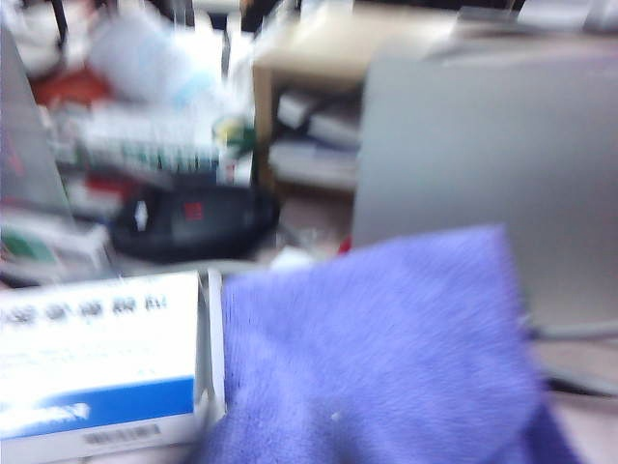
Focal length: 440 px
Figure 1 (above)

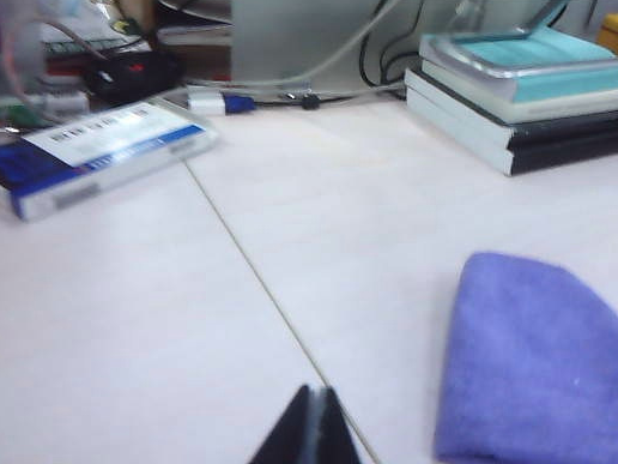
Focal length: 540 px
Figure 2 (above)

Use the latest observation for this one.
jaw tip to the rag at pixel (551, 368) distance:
0.30 m
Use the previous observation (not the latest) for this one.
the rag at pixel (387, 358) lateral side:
right
